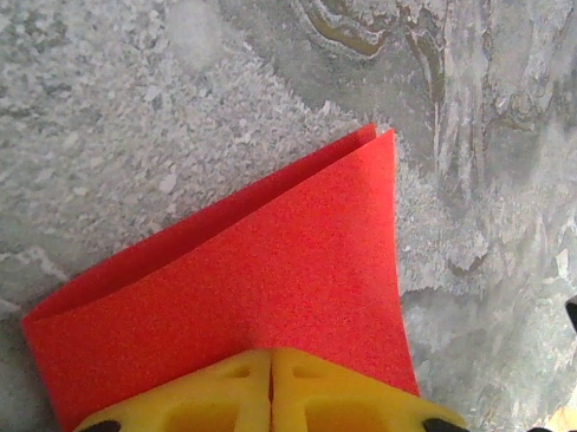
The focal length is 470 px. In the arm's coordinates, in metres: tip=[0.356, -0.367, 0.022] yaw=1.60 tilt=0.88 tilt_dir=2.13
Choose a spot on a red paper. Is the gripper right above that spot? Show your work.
Red paper: pixel (283, 264)
Spot straight below the gripper: (248, 366)
Offset right in the picture ≈ 0.009 m
Offset up in the picture ≈ 0.020 m
Picture right, in the arm's axes = (cos(yaw), sin(yaw)) = (cos(1.60), sin(1.60)) = (-0.029, 1.000)
Picture up, in the arm's axes = (-sin(yaw), cos(yaw)) = (-1.000, -0.029)
Move = offset right · picture right + offset up · picture up = 0.009 · (-0.029, 1.000) + 0.020 · (-1.000, -0.029) = (-0.020, 0.008) m
Target = tip + move = (0.356, -0.367) + (-0.020, 0.008) = (0.336, -0.359) m
Distance to move = √((-0.020)² + 0.008²) = 0.022 m
Lined up (within 0.02 m)? 0.022 ≥ 0.02, so no
